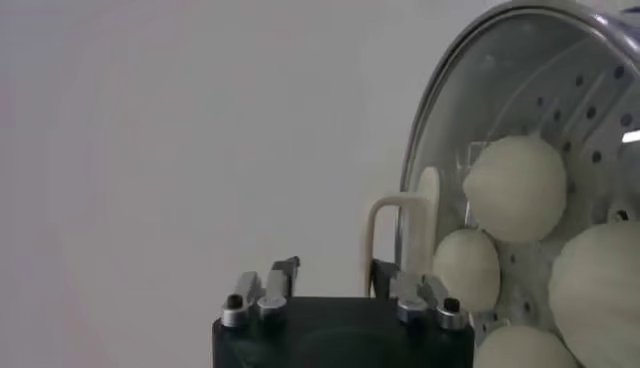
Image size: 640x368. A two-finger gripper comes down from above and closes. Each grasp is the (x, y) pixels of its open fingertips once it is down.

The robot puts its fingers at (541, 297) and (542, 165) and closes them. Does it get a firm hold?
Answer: No

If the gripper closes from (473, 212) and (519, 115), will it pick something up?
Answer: No

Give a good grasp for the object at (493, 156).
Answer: [[523, 254], [531, 125]]

